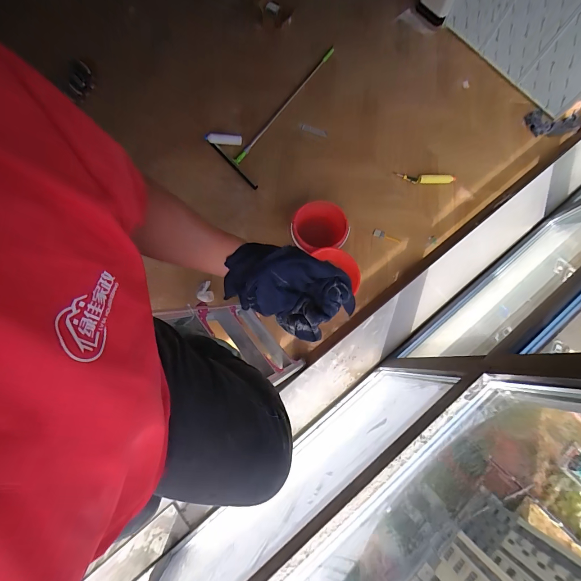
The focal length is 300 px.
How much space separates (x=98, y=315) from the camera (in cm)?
22.2

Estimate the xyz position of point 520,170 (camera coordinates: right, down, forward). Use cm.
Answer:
(143.2, -74.5, 188.7)

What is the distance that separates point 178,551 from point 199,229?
1.493m

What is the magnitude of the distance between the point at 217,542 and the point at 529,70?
119.03 inches

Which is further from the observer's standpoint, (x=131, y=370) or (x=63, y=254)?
(x=131, y=370)

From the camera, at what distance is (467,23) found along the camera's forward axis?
188.6 centimetres

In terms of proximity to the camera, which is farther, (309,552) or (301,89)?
(301,89)

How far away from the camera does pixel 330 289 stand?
17.52 inches

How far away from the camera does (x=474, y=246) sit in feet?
5.413

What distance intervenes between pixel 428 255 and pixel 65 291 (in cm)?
187.6

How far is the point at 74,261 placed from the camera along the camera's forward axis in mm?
206

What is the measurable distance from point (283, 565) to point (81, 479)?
628 mm

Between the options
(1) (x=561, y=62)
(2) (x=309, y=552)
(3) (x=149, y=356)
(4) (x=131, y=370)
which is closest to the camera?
(4) (x=131, y=370)

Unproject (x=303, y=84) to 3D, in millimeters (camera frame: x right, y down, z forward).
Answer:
(85, -1364, 2010)

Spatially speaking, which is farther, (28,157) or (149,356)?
(149,356)

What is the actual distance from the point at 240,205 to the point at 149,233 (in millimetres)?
1599

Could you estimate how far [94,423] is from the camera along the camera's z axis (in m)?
0.221

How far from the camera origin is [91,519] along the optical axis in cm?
23.6

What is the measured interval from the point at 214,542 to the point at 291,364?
0.790 meters

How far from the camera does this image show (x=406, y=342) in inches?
60.26

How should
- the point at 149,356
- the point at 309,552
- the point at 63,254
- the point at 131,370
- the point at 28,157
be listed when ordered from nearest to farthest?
the point at 28,157 < the point at 63,254 < the point at 131,370 < the point at 149,356 < the point at 309,552

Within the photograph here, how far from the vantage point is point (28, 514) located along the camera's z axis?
0.629 ft

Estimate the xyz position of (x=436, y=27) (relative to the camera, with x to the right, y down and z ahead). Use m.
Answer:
(0.968, -1.740, 2.007)
